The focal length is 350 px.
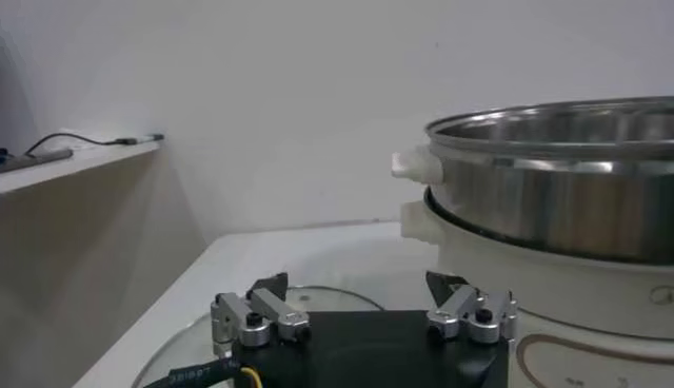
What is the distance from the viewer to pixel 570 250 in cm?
21.8

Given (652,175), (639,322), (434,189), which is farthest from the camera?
(434,189)

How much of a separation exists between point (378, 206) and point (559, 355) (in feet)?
1.537

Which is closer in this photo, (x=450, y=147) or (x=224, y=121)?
(x=450, y=147)

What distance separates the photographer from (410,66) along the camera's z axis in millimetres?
612

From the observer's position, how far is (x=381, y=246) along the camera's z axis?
0.599 meters

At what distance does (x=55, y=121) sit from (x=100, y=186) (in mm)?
148

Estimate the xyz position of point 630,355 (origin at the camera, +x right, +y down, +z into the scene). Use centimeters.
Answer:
(18.8, 10.3, 22.2)

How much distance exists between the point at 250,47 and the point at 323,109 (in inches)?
6.70

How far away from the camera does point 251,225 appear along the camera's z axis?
72.5cm

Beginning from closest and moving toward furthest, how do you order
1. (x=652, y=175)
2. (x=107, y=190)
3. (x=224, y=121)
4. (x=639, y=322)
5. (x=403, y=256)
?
(x=652, y=175), (x=639, y=322), (x=403, y=256), (x=224, y=121), (x=107, y=190)

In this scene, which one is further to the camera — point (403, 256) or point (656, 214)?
point (403, 256)

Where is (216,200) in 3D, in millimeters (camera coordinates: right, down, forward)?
(-256, 7, 713)

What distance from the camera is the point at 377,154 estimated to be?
0.665m

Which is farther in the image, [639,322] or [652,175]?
[639,322]

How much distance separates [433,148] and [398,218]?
1.344ft

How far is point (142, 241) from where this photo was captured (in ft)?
2.458

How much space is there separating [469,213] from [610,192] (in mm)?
94

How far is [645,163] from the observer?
18.5 centimetres

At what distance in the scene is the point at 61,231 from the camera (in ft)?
2.462

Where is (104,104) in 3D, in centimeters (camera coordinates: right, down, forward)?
(-46.0, -18.0, 66.9)

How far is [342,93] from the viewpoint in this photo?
2.083ft

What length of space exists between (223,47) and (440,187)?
51.1 cm
